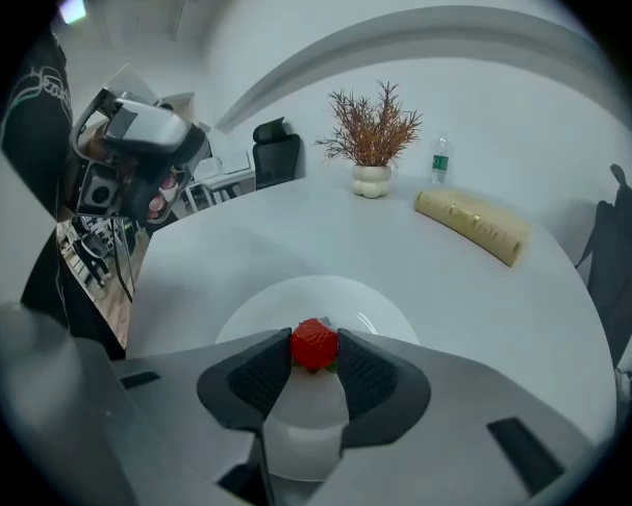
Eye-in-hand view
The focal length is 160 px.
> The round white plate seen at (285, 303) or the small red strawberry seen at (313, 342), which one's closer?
small red strawberry
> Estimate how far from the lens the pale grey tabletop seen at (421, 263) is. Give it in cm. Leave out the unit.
17.5
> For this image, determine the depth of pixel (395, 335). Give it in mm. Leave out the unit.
105
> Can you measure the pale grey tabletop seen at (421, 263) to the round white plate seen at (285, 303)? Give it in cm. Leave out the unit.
16.7
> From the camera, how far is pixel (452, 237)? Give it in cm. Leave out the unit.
21.4
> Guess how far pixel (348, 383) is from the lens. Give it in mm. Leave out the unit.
82
